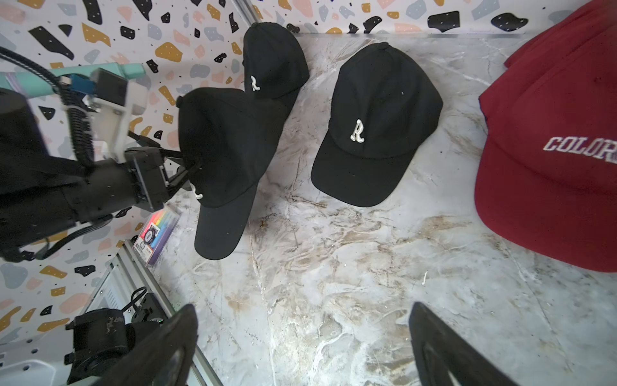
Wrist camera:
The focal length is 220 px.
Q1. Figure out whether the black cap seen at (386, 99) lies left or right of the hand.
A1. Relative to the end effector, the black cap seen at (386, 99) falls on the right.

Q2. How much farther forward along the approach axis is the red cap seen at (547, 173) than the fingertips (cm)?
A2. Along where the gripper points, the separation between its tips and the red cap seen at (547, 173) is 16.7 cm.

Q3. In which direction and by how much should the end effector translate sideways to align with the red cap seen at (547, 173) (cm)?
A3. The TCP must translate sideways to align with the red cap seen at (547, 173), by 27.5 cm right.

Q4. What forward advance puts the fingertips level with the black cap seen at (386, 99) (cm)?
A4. Looking down the gripper's axis, the fingertips are behind the black cap seen at (386, 99) by 32.1 cm.

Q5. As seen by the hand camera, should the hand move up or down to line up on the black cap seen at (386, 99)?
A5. To face the black cap seen at (386, 99) head-on, the arm should shift in its camera frame up.

